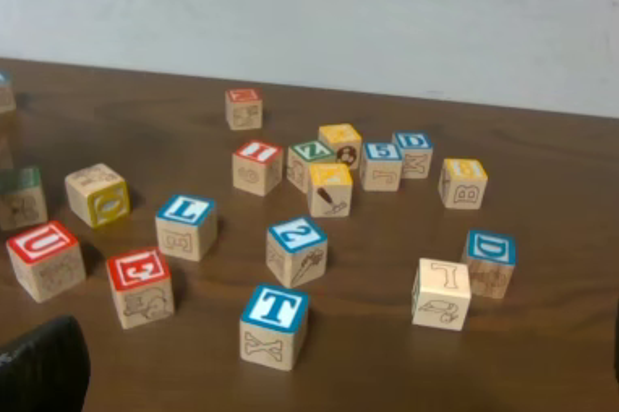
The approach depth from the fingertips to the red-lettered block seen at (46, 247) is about 186 millimeters.
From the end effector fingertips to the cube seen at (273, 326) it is 187 millimeters.
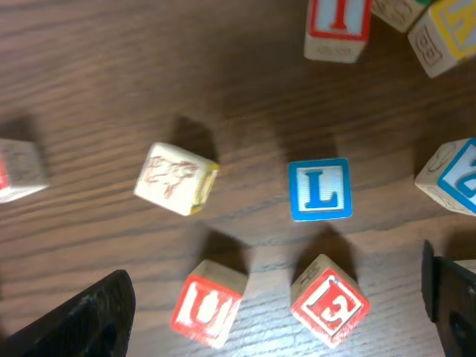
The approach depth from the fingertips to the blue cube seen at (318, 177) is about 74 millimeters.
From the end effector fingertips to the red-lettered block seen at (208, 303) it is 81 millimeters.
